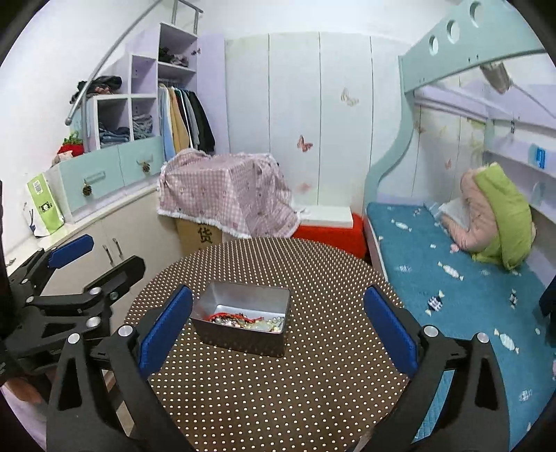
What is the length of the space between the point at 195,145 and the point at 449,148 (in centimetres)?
199.6

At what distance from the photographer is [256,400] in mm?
220

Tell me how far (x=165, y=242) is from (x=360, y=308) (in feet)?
3.939

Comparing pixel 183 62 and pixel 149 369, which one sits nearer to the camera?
pixel 149 369

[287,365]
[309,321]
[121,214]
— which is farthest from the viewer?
[121,214]

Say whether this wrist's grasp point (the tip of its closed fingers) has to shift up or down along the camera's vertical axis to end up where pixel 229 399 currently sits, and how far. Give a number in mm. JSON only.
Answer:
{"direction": "down", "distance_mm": 202}

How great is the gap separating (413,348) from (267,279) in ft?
1.381

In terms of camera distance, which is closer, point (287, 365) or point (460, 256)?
point (287, 365)

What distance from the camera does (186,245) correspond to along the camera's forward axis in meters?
1.326

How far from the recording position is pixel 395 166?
1435 mm

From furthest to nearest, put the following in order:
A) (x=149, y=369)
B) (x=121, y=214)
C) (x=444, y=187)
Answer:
1. (x=444, y=187)
2. (x=121, y=214)
3. (x=149, y=369)

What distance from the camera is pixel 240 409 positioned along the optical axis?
20.5 cm

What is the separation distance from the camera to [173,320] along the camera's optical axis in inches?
3.35

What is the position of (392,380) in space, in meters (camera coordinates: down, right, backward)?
(0.226, 0.169, -0.220)

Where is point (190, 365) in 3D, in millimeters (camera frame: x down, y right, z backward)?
(218, -137, -266)

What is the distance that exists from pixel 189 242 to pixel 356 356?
1.249 m

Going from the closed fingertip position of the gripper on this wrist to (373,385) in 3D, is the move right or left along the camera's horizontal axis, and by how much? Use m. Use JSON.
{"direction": "right", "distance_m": 0.136}

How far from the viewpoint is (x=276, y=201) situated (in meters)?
1.505

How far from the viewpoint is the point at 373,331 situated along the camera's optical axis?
0.314 metres

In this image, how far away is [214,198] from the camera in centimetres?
110.7

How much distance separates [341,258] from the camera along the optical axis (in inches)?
20.50

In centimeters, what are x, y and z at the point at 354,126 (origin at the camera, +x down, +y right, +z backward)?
(-75.3, 57.4, -140.5)

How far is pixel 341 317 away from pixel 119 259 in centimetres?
103.5

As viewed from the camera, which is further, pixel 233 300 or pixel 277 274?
pixel 277 274

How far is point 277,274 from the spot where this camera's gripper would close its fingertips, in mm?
358

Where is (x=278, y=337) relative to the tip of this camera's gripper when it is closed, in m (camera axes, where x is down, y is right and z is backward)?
(0.108, -0.001, -0.126)

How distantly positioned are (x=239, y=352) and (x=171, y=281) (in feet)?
0.852
